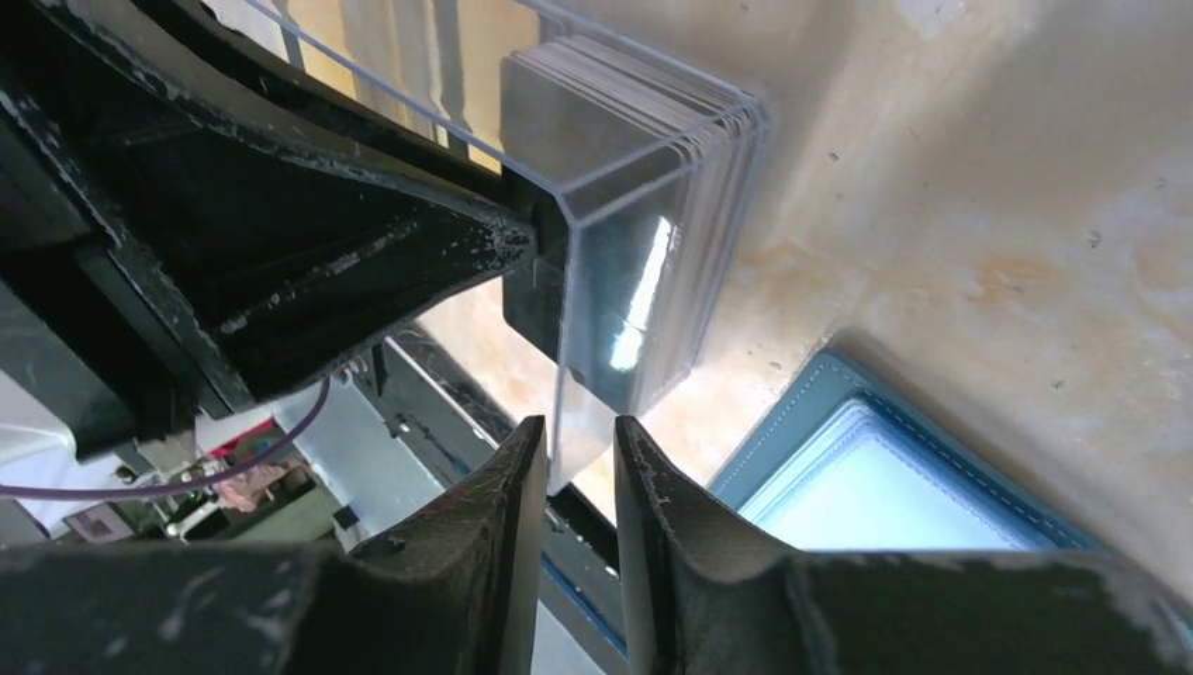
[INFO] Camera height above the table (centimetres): 12.4
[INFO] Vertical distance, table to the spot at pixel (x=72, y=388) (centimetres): 13.1
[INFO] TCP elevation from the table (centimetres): 5.3
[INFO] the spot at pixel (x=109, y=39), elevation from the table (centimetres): 10.4
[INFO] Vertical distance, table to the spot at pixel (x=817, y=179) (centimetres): 0.0
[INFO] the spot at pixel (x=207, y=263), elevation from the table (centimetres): 10.2
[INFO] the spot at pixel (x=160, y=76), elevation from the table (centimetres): 10.0
